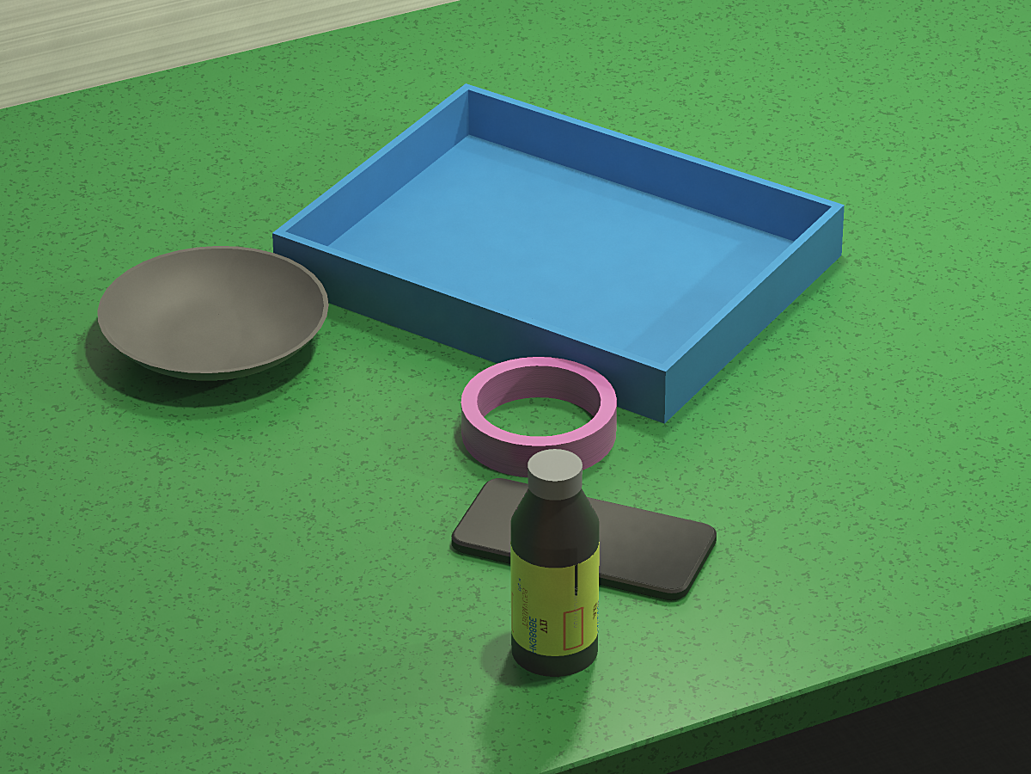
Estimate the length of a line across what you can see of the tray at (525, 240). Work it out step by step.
Physical size ≈ 30.6 cm
Edge pixels: (340, 181), (772, 320)
Apparent size = sqrt((772 - 340)^2 + (320 - 181)^2) = 454 px
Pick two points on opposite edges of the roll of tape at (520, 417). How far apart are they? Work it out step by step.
Physical size ≈ 9.4 cm
Edge pixels: (461, 417), (615, 417)
Apparent size = 615 - 461 = 154 px
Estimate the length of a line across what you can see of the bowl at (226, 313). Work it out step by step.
Physical size ≈ 14.5 cm
Edge pixels: (98, 313), (326, 313)
Apparent size = 326 - 98 = 228 px
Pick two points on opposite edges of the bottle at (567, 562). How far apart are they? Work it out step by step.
Physical size ≈ 4.9 cm
Edge pixels: (510, 562), (598, 562)
Apparent size = 598 - 510 = 88 px
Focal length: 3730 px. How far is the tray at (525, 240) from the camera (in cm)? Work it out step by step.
Distance = focal length * physical size / apparent size = 3730 * 30.6 / 454 = 251.4 cm
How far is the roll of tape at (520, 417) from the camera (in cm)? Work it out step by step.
Distance = focal length * physical size / apparent size = 3730 * 9.4 / 154 = 227.7 cm
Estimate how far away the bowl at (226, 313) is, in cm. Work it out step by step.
Distance = focal length * physical size / apparent size = 3730 * 14.5 / 228 = 237.2 cm
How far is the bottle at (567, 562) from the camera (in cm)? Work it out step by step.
Distance = focal length * physical size / apparent size = 3730 * 4.9 / 88 = 207.7 cm
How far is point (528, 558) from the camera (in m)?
2.059
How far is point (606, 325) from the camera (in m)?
2.387
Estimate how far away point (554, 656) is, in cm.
209.2
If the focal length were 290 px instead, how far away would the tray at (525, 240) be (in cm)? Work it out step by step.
Distance = focal length * physical size / apparent size = 290 * 30.6 / 454 = 19.5 cm
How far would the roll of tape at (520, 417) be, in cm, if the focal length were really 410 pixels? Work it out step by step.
Distance = focal length * physical size / apparent size = 410 * 9.4 / 154 = 25.0 cm
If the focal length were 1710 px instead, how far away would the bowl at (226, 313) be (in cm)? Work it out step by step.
Distance = focal length * physical size / apparent size = 1710 * 14.5 / 228 = 108.8 cm
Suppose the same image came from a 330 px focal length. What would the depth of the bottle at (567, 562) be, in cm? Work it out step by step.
Distance = focal length * physical size / apparent size = 330 * 4.9 / 88 = 18.4 cm
